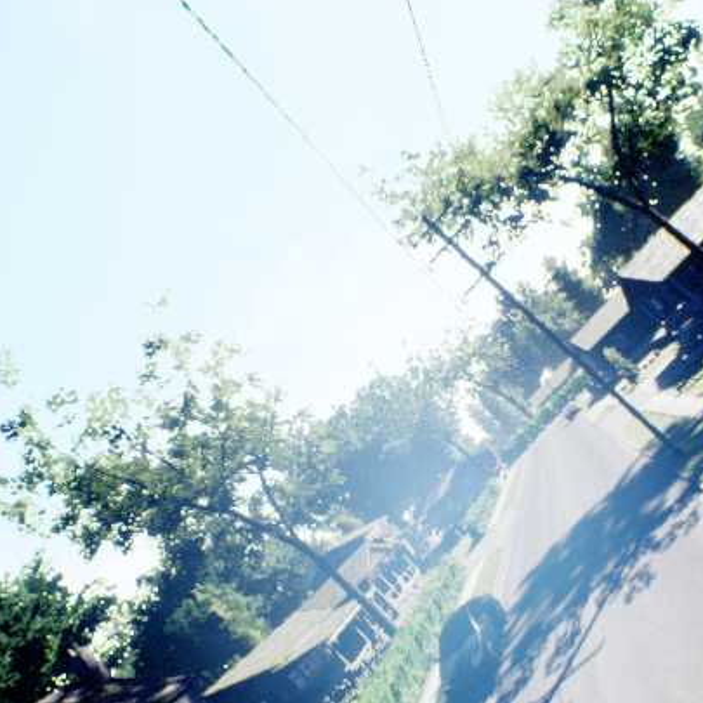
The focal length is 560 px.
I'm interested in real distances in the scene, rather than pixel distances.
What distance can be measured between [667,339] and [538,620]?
37.9 metres

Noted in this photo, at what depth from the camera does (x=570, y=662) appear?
1146 centimetres

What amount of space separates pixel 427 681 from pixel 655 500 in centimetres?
1122

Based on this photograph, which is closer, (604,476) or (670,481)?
(670,481)

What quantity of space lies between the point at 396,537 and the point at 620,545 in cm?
5993

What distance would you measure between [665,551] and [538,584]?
7500 millimetres

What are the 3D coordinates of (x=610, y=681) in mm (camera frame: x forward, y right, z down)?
(9422, 4981, 6347)

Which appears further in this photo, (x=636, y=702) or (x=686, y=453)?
(x=686, y=453)

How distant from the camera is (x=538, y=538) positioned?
81.4 ft

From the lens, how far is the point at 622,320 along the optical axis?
188 ft

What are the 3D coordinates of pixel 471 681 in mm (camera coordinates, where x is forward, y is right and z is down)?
(14520, 3454, 9503)

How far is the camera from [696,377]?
25.4 metres

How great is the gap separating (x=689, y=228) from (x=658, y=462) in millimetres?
19832

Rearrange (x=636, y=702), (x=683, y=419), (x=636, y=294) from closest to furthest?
(x=636, y=702) → (x=683, y=419) → (x=636, y=294)

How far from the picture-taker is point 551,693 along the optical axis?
1097 cm

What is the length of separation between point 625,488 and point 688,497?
6.03 metres

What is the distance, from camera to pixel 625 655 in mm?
9720

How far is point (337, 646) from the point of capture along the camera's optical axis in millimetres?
43417

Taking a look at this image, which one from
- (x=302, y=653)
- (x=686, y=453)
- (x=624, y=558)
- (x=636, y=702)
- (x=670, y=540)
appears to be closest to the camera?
(x=636, y=702)

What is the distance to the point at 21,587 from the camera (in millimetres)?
56216

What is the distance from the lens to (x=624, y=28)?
23.4 meters

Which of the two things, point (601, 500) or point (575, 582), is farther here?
point (601, 500)

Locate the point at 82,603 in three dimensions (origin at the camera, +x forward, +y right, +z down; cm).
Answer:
(5924, -2814, 2705)
